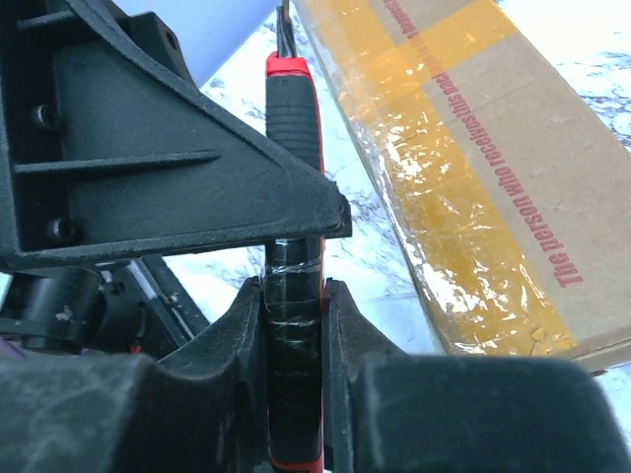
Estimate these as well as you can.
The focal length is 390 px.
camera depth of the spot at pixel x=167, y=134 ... 10.5 centimeters
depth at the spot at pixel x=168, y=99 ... 10.5 centimeters
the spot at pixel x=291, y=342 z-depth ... 10.8 centimeters
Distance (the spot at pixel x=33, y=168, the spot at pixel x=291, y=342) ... 7.9 centimeters
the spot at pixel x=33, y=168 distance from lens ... 9.4 centimeters
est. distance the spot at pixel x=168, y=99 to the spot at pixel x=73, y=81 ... 2.8 centimeters
